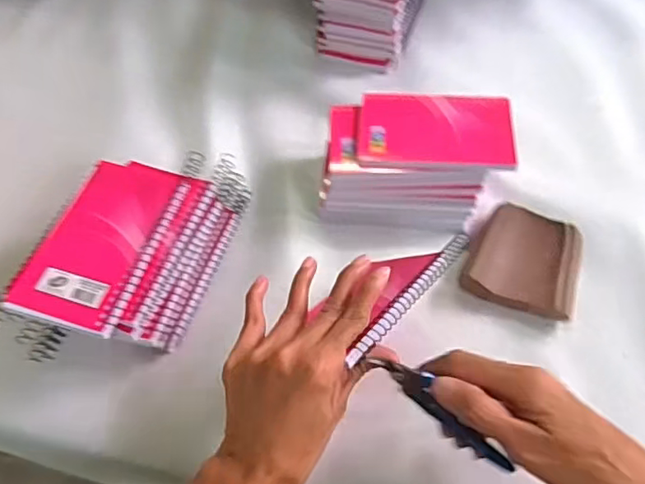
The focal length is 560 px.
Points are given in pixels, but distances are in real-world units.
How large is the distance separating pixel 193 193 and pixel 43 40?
1.187 ft

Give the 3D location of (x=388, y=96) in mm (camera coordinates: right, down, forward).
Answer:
(60, -131, 508)

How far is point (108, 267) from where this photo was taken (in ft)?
1.34

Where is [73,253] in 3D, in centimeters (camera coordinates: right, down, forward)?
(-18.4, 0.8, 41.6)

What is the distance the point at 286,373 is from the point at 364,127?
25.1 cm

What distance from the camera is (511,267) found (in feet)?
1.50

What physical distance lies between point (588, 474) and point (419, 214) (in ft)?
0.84

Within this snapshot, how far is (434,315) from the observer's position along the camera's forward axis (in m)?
0.46

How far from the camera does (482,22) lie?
0.66 m

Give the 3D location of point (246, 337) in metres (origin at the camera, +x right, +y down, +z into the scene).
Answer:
(-0.050, 0.063, 0.367)

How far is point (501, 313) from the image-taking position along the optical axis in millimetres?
461

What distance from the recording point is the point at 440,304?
18.35 inches

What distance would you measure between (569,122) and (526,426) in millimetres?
370

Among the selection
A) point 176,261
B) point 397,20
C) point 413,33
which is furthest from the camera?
point 413,33

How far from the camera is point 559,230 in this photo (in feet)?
1.55

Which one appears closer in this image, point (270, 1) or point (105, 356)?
point (105, 356)

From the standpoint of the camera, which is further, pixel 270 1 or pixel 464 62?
pixel 270 1

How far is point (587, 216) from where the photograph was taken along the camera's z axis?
49.9 cm

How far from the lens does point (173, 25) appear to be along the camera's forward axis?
0.66 meters

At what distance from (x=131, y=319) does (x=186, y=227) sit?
0.08 meters

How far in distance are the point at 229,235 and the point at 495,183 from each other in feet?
0.84

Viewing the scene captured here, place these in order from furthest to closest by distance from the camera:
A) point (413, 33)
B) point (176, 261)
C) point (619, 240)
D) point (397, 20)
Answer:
point (413, 33) → point (397, 20) → point (619, 240) → point (176, 261)
